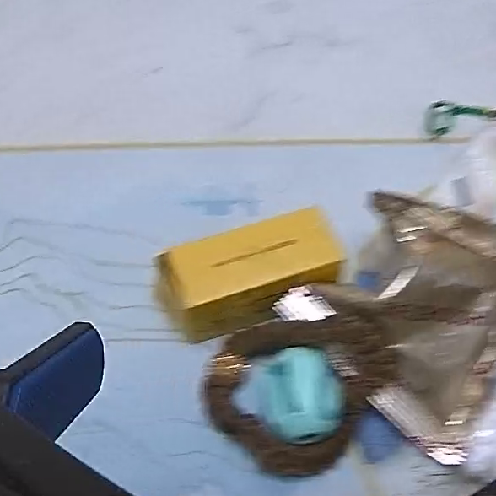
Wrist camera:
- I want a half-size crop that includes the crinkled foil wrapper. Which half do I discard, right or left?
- left
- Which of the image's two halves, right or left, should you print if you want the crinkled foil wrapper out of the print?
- left
